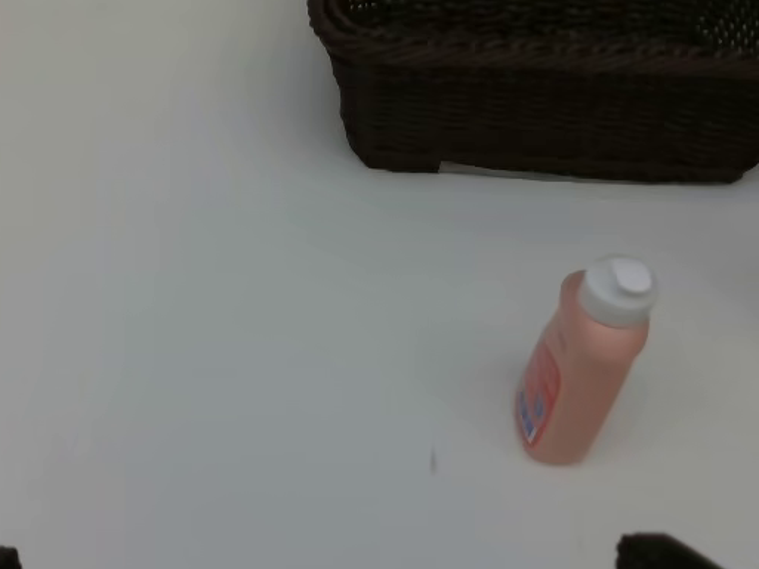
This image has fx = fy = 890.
Prompt: How wide is the pink bottle at (589, 345), for grasping purposes?
Response: ~4 cm

